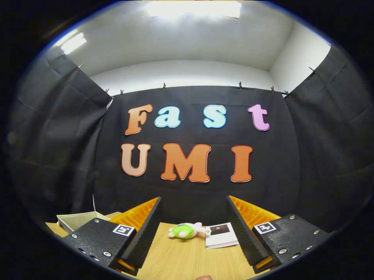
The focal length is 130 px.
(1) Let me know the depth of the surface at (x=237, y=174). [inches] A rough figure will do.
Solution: 32 inches
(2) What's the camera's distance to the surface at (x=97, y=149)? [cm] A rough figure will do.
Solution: 103 centimeters
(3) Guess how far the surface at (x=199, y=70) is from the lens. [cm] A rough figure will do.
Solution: 192 centimeters
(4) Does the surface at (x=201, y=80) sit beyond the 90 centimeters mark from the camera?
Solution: yes
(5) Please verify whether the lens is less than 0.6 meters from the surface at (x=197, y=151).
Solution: no
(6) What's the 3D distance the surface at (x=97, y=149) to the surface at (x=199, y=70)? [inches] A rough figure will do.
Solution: 80 inches
